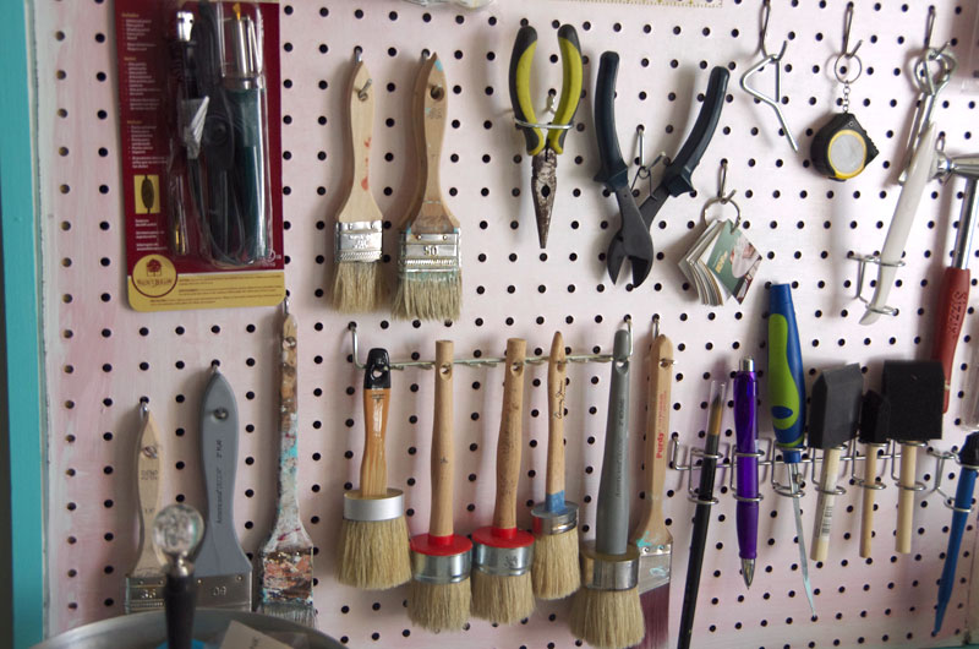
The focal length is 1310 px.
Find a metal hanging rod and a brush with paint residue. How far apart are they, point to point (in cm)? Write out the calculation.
Metal hanging rod: pixel (483, 360), depth ~ 93.9 cm
Brush with paint residue: pixel (288, 521), depth ~ 91.4 cm
Offset across the image ~ 17.6 cm
Depth offset = 93.9 - 91.4 = 2.5 cm
Straight-line distance = sqrt(offset across the image**2 + depth offset**2) = sqrt(17.6**2 + 2.5**2) = 17.8 cm
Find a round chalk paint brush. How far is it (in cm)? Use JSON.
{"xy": [439, 541], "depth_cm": 92.7}
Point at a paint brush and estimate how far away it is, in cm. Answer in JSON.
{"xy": [655, 480], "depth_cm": 97.2}
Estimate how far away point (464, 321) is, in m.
0.94
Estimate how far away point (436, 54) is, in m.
0.90
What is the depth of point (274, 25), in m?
0.88
